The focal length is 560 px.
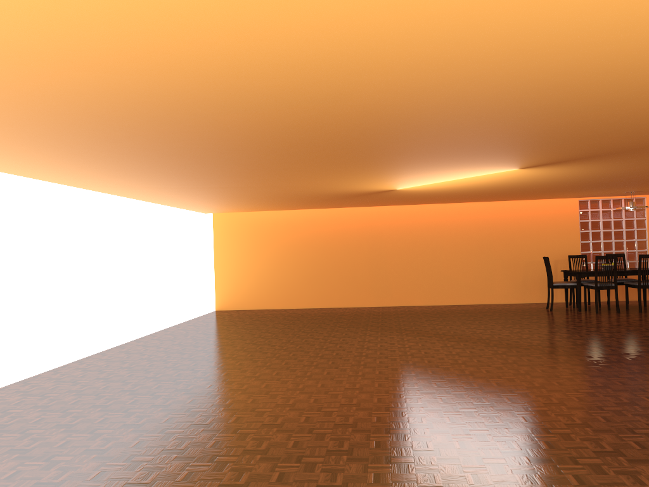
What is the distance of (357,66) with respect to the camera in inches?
87.7

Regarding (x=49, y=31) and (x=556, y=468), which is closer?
(x=49, y=31)

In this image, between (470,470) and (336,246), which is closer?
(470,470)

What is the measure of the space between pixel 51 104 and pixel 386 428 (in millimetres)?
2369

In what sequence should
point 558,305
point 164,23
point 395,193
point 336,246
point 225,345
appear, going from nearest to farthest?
point 164,23
point 225,345
point 395,193
point 558,305
point 336,246

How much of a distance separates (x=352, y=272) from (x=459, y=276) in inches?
71.9

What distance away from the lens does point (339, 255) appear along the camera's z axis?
32.4 feet

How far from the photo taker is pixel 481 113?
308cm

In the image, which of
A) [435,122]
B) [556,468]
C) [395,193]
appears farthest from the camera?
[395,193]

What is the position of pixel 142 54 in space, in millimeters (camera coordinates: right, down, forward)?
(-653, -678, 2016)

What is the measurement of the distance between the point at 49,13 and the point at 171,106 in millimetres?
1064

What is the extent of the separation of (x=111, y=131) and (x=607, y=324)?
19.8ft

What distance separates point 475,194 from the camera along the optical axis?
782 cm

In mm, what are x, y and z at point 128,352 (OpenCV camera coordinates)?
(-2065, 1144, 5917)

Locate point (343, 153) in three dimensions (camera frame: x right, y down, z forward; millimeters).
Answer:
(144, -673, 4186)

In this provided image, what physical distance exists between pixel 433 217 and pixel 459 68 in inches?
296

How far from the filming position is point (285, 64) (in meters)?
2.18

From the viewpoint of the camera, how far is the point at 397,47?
2.04 m

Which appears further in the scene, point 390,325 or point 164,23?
point 390,325

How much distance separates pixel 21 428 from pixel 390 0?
316cm

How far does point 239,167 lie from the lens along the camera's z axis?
4.71 m

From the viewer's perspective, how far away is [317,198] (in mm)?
7596

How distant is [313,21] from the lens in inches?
70.0
